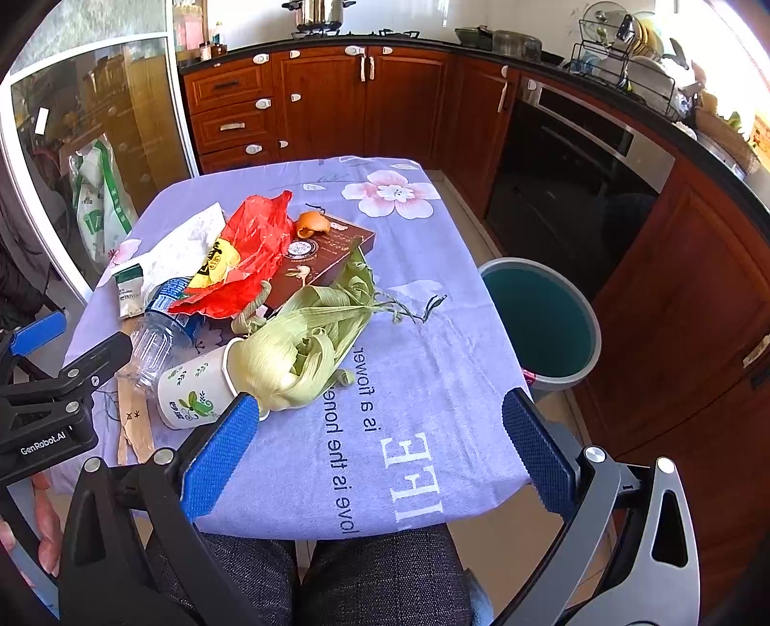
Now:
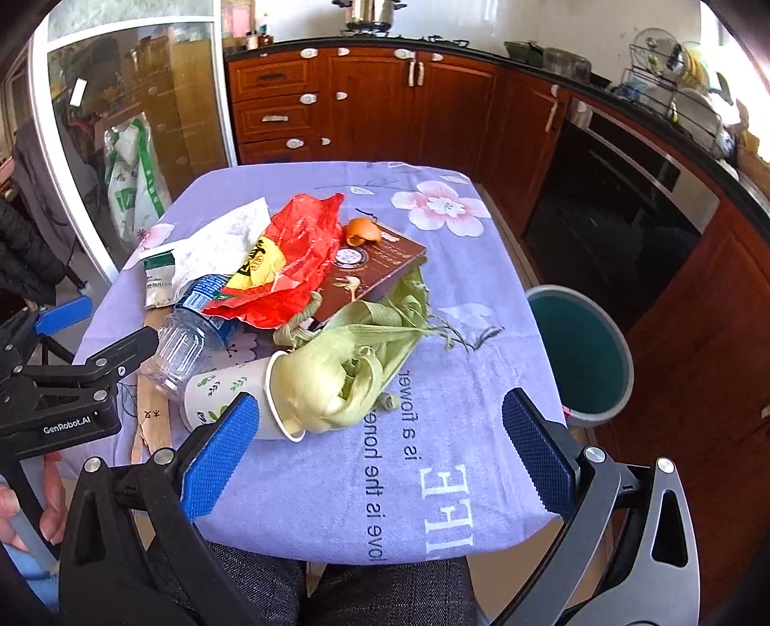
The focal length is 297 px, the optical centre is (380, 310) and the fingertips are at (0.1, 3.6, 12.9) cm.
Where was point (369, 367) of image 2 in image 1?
[319, 344]
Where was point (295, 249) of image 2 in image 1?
[248, 246]
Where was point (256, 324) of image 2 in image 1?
[215, 315]
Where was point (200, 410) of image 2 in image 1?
[171, 400]
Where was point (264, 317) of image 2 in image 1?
[222, 309]
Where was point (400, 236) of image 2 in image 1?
[349, 224]
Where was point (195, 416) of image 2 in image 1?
[168, 408]
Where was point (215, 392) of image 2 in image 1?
[183, 380]
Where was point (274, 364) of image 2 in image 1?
[230, 348]
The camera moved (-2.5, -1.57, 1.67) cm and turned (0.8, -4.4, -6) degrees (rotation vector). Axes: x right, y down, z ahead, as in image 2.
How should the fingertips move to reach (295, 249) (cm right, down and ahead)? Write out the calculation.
In image 1: (248, 246)
Lens distortion: too large to triangulate
Estimated depth: about 28.2 cm
Right of the camera: about -8.5 cm
Down from the camera: about -6.1 cm
Offset = (right, down, depth) - fingertips = (-8.5, -6.1, 28.2) - (0.1, 3.6, 12.9) = (-8.6, -9.7, 15.3) cm
Is that point where the fingertips would close? no
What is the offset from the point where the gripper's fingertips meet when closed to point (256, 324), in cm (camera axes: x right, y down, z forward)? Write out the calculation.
In image 1: (215, 315)
Lens distortion: too large to triangulate
Estimated depth: about 20.6 cm
Right of the camera: about -9.2 cm
Down from the camera: about 1.0 cm
Offset = (right, down, depth) - fingertips = (-9.2, 1.0, 20.6) - (0.1, 3.6, 12.9) = (-9.3, -2.6, 7.7) cm
Is that point where the fingertips would close? no
